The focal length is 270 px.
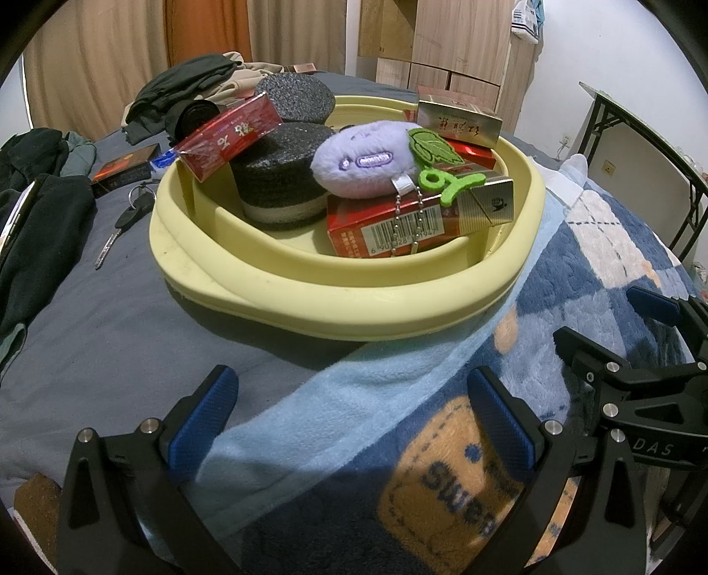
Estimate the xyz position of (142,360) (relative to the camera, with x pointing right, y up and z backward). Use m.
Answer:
(-0.115, -0.038, -0.116)

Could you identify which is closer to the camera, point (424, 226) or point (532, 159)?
point (424, 226)

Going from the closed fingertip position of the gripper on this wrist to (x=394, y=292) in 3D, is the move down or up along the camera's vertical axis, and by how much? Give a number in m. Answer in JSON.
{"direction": "up", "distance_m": 0.035}

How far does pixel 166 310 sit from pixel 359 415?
12.2 centimetres

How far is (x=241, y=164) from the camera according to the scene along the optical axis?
0.126 meters

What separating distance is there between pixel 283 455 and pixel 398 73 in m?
2.126

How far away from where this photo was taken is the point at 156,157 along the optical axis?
0.209m

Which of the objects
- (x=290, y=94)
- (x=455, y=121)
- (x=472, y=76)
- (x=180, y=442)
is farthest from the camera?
(x=472, y=76)

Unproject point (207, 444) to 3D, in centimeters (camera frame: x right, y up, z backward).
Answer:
(-5.1, -5.4, -7.7)

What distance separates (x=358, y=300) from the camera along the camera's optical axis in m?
0.084

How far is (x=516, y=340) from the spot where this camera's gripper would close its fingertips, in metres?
0.096

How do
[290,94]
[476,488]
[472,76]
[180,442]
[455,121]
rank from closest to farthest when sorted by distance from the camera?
[180,442] < [476,488] < [455,121] < [290,94] < [472,76]

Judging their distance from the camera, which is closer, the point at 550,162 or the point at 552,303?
the point at 552,303

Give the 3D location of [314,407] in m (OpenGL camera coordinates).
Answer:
(-0.013, -0.044, -0.097)

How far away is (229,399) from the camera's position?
3.90 inches

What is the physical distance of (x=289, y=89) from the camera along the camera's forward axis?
15.8 cm

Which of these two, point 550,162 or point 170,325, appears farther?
point 550,162

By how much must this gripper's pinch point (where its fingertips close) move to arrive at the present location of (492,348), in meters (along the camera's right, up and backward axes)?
(0.078, 0.004, -0.001)

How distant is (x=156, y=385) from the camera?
11.0 centimetres

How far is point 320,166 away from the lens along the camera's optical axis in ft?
0.357

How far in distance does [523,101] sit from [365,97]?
5.954 feet

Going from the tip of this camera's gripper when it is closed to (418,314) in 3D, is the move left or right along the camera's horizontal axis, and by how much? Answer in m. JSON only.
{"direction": "right", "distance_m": 0.022}

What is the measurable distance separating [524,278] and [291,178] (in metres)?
0.159

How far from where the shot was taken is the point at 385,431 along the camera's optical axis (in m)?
0.100

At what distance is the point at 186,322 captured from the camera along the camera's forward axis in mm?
131

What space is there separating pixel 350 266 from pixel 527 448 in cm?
8.6
